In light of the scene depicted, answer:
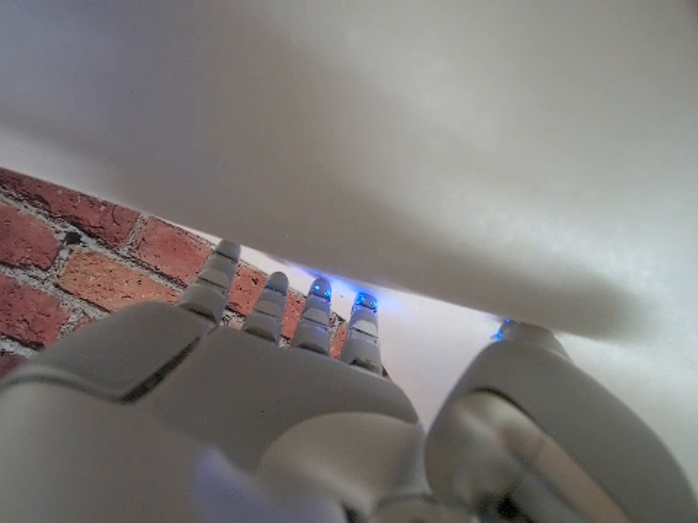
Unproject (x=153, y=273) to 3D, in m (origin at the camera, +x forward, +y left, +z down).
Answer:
(0.422, 0.260, 0.016)

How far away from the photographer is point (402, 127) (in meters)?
0.066

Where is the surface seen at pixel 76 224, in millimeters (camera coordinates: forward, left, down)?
(397, 341, -42)

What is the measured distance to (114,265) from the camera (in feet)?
1.331

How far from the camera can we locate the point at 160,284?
16.63 inches

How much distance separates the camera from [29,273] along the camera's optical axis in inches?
14.76

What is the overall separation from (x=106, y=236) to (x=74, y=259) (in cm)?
4.3

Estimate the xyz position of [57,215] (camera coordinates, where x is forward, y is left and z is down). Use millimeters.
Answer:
(390, 359, -52)

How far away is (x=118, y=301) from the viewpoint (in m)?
0.404

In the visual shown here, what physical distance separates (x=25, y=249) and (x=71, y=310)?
83 mm

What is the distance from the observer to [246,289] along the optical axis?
17.93 inches

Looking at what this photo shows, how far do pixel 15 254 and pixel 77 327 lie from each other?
0.103 meters

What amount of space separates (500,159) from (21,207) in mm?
527

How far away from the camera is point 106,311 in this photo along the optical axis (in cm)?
39.9

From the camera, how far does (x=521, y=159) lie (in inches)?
2.50

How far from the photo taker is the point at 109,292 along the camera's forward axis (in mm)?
401
